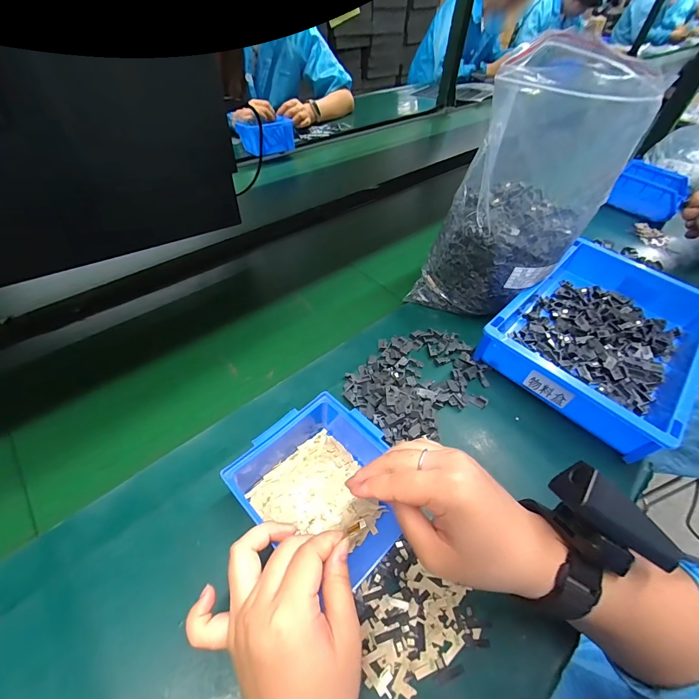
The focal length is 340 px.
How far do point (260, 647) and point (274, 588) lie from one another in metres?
0.027

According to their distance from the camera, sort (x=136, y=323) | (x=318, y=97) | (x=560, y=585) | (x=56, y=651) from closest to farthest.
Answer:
(x=560, y=585) → (x=56, y=651) → (x=136, y=323) → (x=318, y=97)

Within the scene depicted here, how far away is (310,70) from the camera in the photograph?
114.5 cm

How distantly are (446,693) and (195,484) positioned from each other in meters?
0.266

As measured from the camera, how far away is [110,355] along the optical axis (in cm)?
50.8

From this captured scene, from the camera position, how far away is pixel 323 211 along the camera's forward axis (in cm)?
72.7

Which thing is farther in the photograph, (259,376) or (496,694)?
(259,376)

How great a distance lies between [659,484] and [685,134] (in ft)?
3.266

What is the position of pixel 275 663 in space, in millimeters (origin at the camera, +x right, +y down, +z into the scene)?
(-38, 162, 176)

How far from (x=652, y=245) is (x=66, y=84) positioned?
3.278 feet

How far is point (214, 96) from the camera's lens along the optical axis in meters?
0.466

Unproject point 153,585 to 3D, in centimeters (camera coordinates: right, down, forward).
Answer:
(-16.1, 19.4, 27.9)

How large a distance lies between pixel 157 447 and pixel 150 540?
0.374 feet

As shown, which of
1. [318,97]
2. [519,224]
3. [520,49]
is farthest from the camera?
[318,97]

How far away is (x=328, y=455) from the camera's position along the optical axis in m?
0.352

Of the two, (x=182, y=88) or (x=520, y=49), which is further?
(x=182, y=88)

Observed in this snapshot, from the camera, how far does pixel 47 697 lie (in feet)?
0.777

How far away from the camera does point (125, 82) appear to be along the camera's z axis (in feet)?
1.352

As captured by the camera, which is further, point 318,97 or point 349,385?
point 318,97

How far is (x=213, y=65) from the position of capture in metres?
0.442

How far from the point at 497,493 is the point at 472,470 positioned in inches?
1.10

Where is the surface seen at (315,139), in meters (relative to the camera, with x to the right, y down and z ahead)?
(-0.101, -0.634, 1.025)

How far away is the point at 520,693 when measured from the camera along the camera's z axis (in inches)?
10.06
